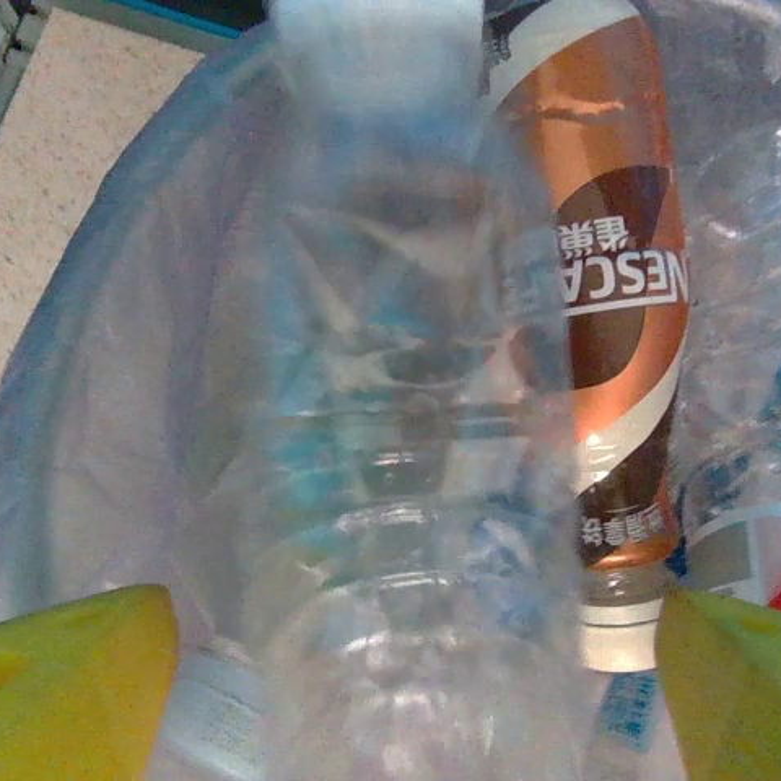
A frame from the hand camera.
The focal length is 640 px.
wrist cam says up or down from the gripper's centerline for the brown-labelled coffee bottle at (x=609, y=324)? Direction: up.
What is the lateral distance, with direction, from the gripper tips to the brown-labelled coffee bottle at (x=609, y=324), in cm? Around 4.4 cm right.
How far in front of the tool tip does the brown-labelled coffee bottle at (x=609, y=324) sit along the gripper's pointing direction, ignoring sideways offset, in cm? Roughly 6.9 cm ahead of the tips.
